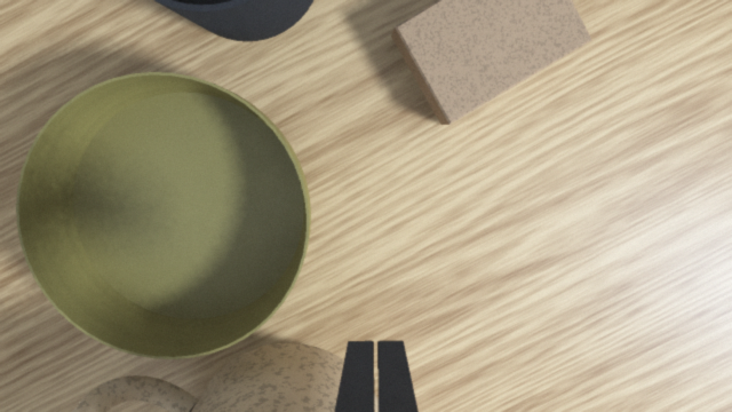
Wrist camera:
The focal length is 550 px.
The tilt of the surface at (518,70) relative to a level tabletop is 0 degrees.
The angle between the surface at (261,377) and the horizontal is 90 degrees.
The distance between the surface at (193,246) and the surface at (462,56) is 5.4 in.
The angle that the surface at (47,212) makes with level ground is 83 degrees.
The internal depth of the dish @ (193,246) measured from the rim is 1.2 in.
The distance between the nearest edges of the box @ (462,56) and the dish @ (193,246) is 2.3 in.
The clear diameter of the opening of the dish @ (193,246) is 4.2 in.
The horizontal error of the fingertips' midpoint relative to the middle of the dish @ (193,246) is 3.3 in.
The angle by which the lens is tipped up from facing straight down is 8 degrees.
